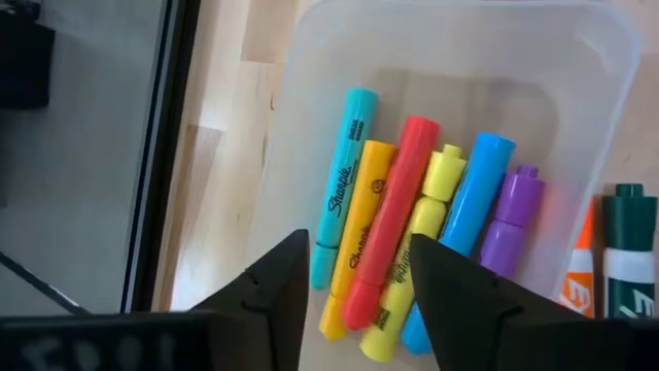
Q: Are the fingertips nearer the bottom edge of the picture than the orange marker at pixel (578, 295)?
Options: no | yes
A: no
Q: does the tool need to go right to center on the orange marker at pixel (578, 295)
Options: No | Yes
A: Yes
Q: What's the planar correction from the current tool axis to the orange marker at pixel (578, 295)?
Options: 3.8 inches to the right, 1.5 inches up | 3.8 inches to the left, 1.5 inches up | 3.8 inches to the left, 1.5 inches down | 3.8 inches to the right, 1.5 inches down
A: 3.8 inches to the right, 1.5 inches down
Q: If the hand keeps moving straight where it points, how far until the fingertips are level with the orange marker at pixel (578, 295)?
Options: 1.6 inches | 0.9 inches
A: 0.9 inches
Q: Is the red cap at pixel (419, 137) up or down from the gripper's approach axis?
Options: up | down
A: up
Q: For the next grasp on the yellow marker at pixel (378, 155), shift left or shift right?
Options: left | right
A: right
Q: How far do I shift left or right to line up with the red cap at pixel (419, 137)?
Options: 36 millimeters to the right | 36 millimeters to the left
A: 36 millimeters to the right
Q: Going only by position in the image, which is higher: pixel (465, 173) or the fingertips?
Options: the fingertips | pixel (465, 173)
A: pixel (465, 173)
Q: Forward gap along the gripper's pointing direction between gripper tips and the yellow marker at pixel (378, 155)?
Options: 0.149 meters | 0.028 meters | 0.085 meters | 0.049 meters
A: 0.085 meters
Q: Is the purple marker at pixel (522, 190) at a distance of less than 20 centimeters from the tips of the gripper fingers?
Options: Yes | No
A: Yes
